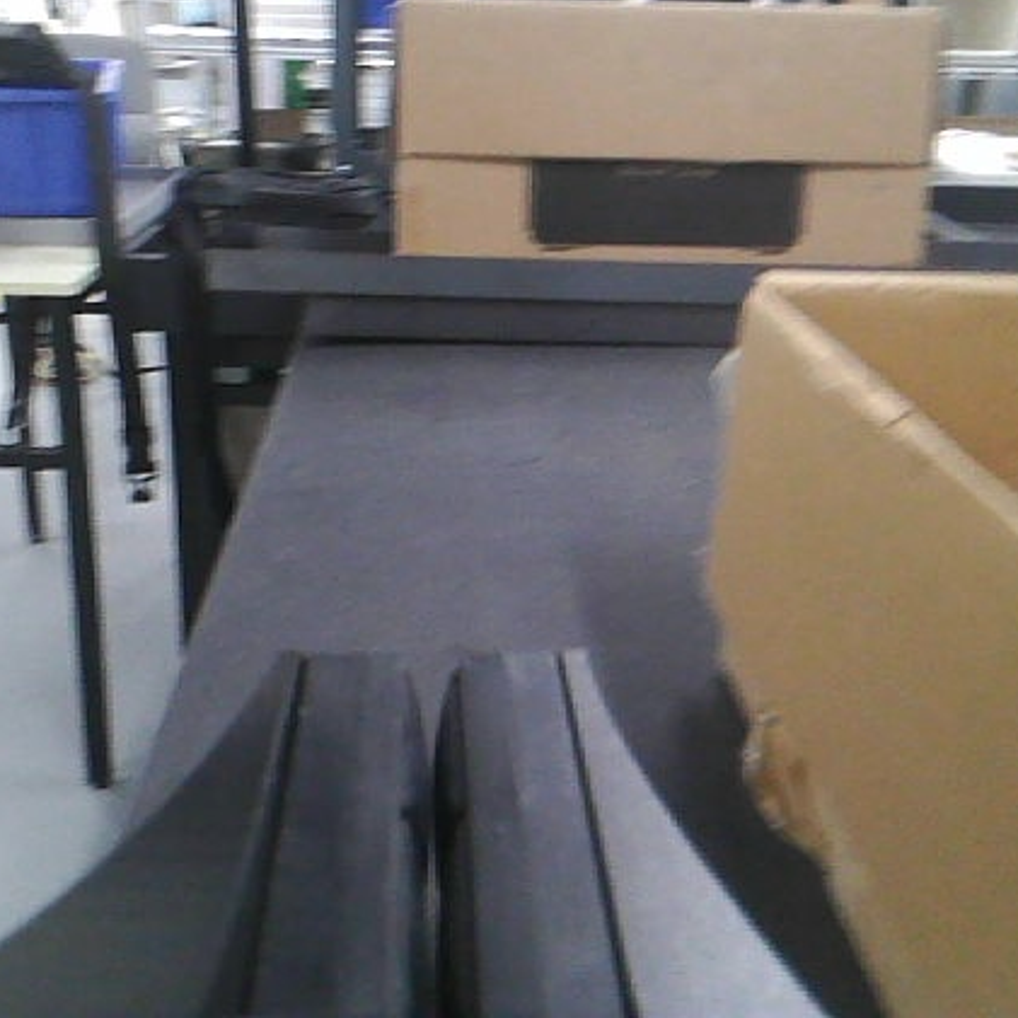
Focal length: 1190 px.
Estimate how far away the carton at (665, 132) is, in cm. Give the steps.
Actual span ≈ 49.0 cm
Endpoints: (397, 126), (929, 138)
Apparent span = √((929 − 397)² + (138 − 126)²) = 532 px
Depth = focal length × actual span ÷ apparent span = 1190 × 49.0 ÷ 532 = 109.6 cm
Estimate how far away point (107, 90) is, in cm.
149.0
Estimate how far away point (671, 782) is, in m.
0.517
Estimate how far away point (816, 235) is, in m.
1.115
